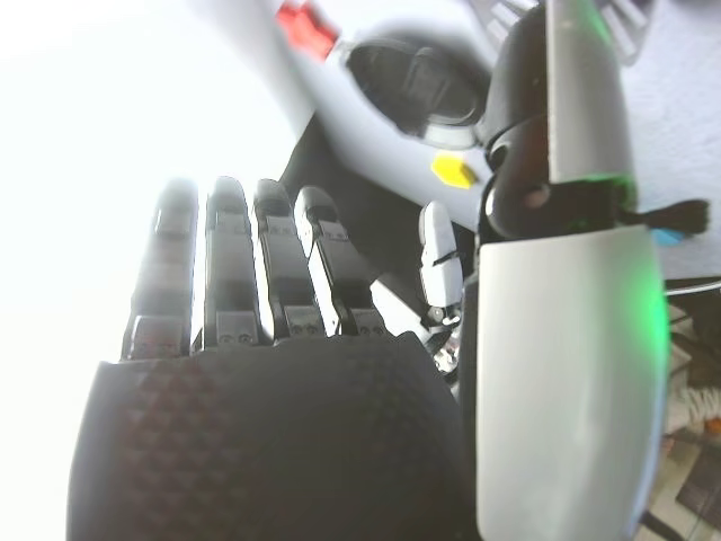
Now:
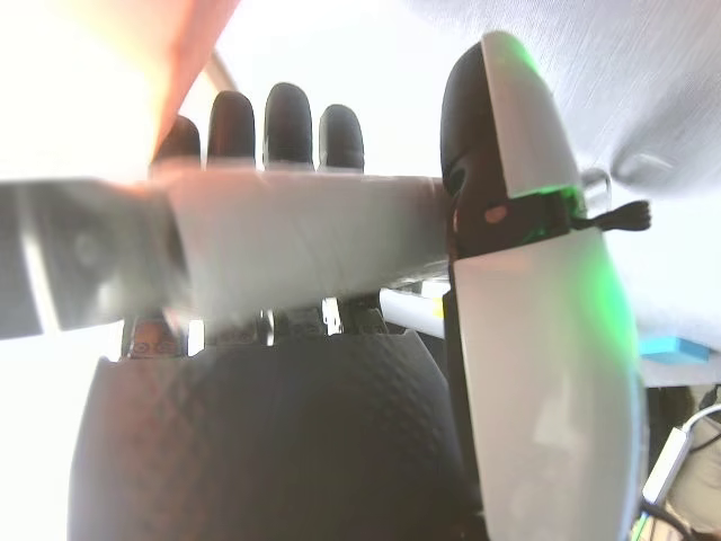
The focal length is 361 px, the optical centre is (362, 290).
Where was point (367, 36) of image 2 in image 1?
out of view
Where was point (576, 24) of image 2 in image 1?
out of view
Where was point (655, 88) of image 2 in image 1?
out of view
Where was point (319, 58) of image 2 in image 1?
out of view
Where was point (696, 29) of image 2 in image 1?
out of view
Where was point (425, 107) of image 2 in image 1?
out of view
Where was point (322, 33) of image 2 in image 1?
out of view
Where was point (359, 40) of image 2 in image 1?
out of view
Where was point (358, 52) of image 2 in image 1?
out of view
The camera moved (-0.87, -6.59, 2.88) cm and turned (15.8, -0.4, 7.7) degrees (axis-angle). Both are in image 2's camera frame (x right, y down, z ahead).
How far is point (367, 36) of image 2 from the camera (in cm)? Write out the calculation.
In image 1: out of view, so can't triangulate
Estimated depth ≈ 15.4 cm
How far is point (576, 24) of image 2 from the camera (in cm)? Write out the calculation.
In image 1: out of view, so can't triangulate
Estimated depth ≈ 11.9 cm
